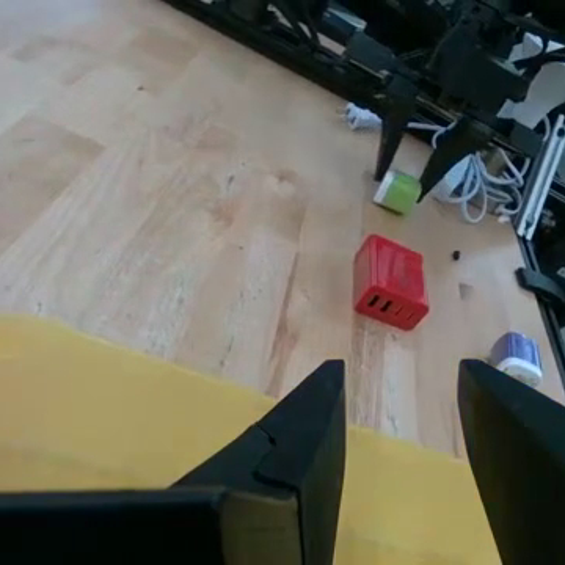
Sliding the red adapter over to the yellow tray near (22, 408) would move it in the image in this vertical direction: down.
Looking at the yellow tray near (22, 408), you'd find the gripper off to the right in this shot.
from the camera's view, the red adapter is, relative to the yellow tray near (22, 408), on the right.
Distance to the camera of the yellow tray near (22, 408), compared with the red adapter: closer.
